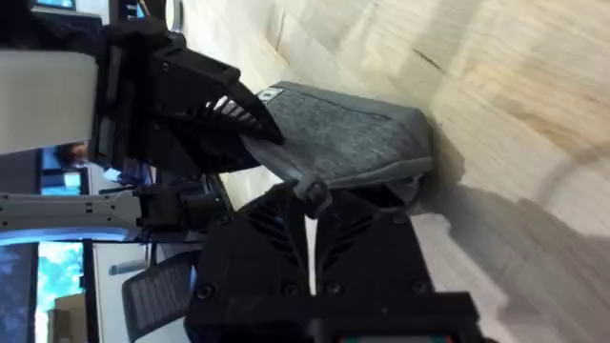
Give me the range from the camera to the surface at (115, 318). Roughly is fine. 74 inches
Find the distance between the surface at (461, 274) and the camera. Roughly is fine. 9 inches
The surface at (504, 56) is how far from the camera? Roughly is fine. 8 inches
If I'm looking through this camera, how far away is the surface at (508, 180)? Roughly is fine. 8 inches
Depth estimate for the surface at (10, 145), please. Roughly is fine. 8 inches
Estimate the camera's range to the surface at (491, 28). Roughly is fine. 8 inches
